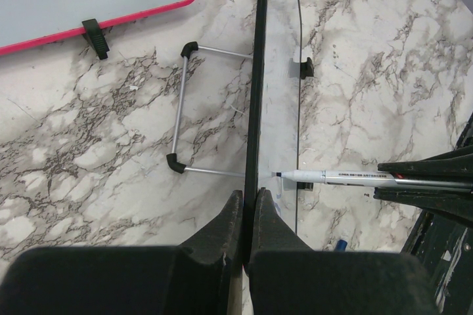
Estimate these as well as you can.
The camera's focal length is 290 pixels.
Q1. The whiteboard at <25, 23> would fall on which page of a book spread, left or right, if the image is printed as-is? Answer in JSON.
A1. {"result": "left"}

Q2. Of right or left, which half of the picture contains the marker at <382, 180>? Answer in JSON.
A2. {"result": "right"}

